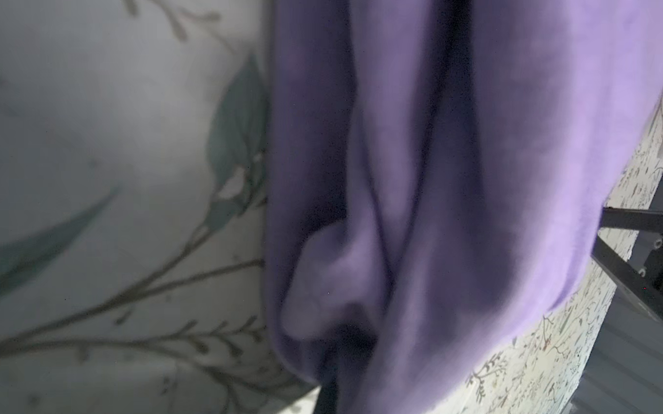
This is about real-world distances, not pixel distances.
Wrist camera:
The point at [95, 231] from the point at [647, 357], distance? Answer in a sentence.
In the real scene, the point at [95, 231] and the point at [647, 357] are separated by 842 mm, point to point.
Distance between the point at [350, 397] and the point at [242, 179] please
Answer in a sentence.
Between the point at [350, 397] and the point at [242, 179], the distance is 47 mm.
Estimate the distance that separates the point at [629, 386] and the point at [75, 122]. Answer in a sentence.
Measured in 3D, the distance from the point at [629, 386] to the point at [75, 122] is 883 mm.
Say the depth of the point at [75, 122]. Answer in a sentence.
From the viewpoint of this photo, the point at [75, 122] is 44 mm away.
Does the point at [350, 397] fall at a range of less than 100 mm from the camera?
yes
hey which is further back, the point at [647, 357] or the point at [95, 231]
Answer in a sentence.
Looking at the point at [647, 357] and the point at [95, 231], the one further back is the point at [647, 357].
